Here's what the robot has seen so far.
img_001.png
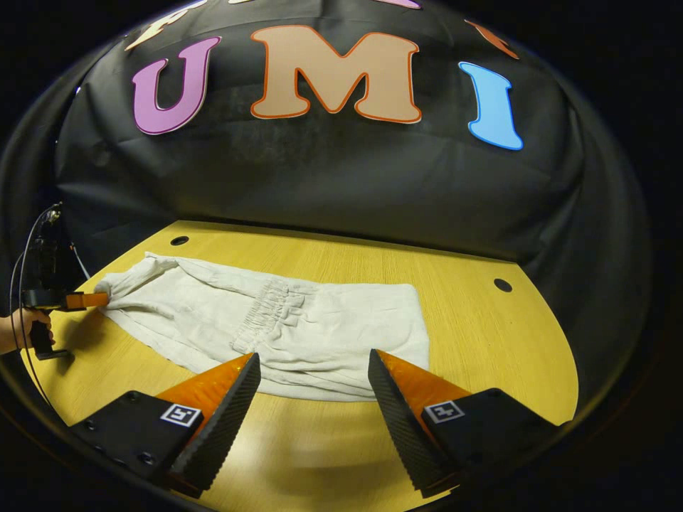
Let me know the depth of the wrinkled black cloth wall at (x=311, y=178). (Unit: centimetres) 49.0
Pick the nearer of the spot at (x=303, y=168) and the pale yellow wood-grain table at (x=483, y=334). pale yellow wood-grain table at (x=483, y=334)
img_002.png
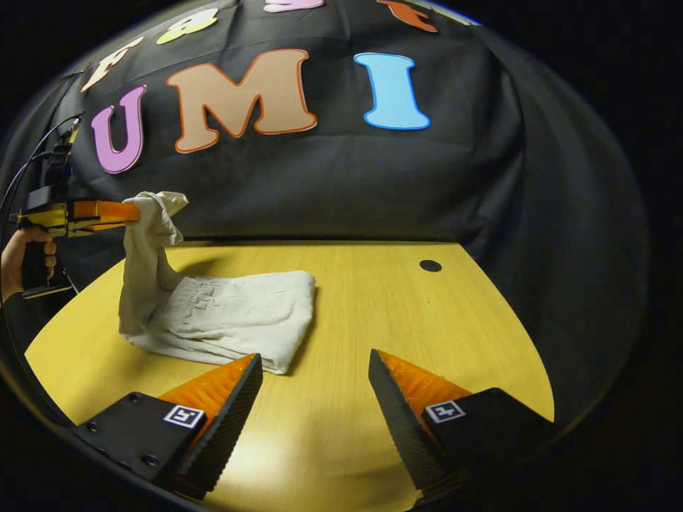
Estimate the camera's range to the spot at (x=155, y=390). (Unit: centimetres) 19.1
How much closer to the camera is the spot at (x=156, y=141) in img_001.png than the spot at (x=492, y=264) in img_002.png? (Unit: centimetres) 23.9
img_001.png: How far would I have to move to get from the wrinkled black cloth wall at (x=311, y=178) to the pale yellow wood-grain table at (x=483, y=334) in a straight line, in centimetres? 50.8
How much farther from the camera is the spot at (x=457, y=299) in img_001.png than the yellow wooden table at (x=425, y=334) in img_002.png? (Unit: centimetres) 8.1
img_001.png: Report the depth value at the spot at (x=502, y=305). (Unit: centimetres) 40.3
